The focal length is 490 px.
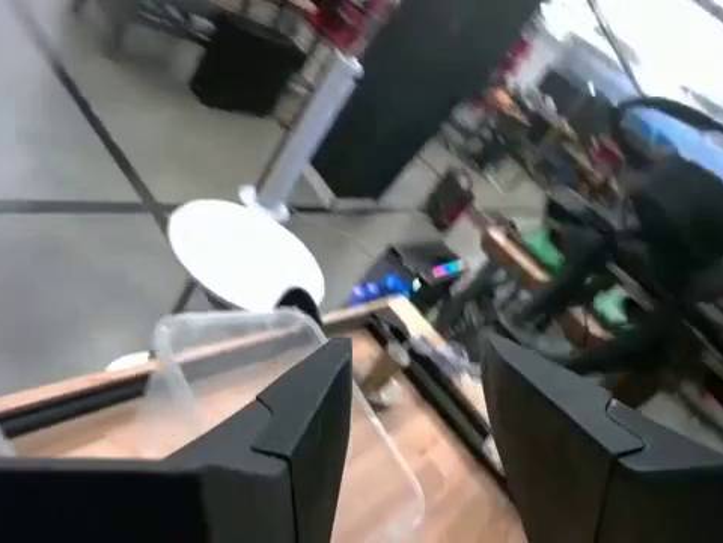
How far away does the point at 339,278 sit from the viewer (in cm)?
284.8

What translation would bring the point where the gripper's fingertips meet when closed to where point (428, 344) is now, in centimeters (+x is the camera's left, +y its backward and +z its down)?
(-10.9, -78.0, 11.4)

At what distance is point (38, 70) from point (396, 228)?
7.990 ft

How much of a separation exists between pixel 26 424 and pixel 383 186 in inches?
131.71

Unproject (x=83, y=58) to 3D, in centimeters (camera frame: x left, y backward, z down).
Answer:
(171.3, -306.4, -131.6)

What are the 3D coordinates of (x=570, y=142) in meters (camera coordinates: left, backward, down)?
(-2.264, -5.195, -1.395)

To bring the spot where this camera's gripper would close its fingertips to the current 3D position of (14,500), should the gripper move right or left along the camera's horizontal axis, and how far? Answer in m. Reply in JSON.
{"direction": "left", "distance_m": 0.039}

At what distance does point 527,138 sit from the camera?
212.70 inches

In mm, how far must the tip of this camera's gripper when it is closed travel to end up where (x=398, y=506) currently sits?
486

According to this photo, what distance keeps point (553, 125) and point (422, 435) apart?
206.31 inches

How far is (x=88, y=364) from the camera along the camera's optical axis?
154.9 centimetres

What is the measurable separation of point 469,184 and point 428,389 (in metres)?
3.752

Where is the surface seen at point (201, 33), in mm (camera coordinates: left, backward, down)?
(1217, -3756, -1807)

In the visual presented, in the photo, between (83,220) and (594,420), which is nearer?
(594,420)

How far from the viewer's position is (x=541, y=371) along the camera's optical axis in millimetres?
85

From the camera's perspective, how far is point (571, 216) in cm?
34.9

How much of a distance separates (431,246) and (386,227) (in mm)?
1472

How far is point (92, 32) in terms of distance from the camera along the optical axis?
3.413m

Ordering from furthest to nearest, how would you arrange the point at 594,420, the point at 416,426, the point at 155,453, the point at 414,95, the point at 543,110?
1. the point at 543,110
2. the point at 414,95
3. the point at 416,426
4. the point at 155,453
5. the point at 594,420

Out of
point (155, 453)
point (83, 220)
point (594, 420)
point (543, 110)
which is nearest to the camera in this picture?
point (594, 420)

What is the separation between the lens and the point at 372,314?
89.8 cm

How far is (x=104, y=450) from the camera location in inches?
18.93

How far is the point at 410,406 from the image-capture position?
78.6 centimetres

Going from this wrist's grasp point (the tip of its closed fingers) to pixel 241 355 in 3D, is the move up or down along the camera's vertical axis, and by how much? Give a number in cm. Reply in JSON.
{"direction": "down", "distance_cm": 7.4}

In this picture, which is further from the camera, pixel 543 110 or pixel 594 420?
pixel 543 110

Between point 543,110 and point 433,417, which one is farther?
point 543,110

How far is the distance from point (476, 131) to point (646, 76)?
178.3 centimetres
